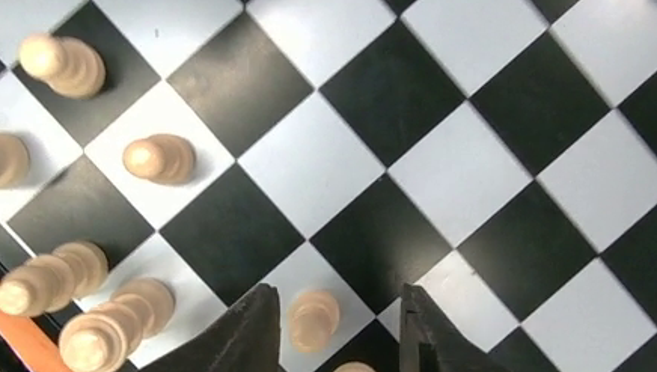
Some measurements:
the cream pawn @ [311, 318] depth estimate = 18.5 cm.
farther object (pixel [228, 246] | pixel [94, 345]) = Pixel [228, 246].
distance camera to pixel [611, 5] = 19.2 cm.
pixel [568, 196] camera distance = 19.4 cm.
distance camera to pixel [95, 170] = 19.4 cm.
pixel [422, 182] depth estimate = 19.4 cm.
